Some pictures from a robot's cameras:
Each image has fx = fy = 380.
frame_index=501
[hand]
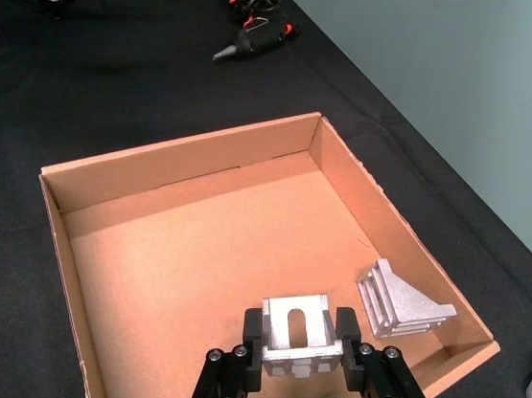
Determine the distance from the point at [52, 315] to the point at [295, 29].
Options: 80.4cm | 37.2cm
37.2cm
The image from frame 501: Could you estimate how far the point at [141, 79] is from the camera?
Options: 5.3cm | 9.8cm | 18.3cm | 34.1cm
34.1cm
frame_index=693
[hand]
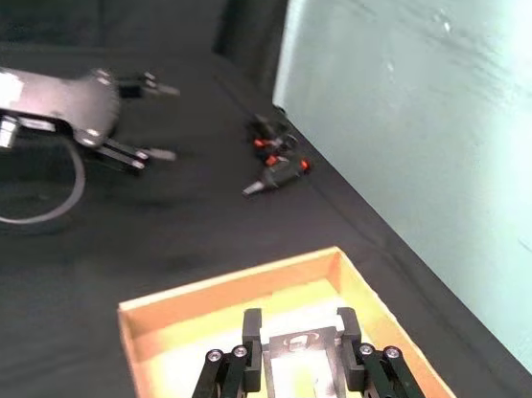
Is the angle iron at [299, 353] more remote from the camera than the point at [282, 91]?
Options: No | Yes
No
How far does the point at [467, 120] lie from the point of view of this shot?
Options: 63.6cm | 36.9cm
63.6cm
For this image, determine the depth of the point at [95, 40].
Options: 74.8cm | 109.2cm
74.8cm
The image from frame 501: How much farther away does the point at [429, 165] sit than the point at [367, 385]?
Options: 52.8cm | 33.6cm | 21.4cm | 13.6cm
21.4cm
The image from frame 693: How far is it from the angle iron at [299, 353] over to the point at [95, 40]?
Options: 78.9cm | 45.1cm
78.9cm
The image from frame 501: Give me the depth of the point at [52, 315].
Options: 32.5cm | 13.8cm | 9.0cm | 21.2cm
21.2cm
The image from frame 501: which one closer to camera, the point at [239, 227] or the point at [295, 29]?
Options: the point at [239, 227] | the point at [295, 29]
the point at [239, 227]
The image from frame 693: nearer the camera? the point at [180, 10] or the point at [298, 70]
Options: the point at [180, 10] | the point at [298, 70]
the point at [180, 10]
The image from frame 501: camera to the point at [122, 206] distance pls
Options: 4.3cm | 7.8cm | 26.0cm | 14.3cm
26.0cm
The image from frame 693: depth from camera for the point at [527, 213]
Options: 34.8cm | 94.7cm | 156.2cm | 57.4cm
57.4cm
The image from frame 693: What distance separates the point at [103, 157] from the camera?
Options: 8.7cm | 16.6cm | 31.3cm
31.3cm
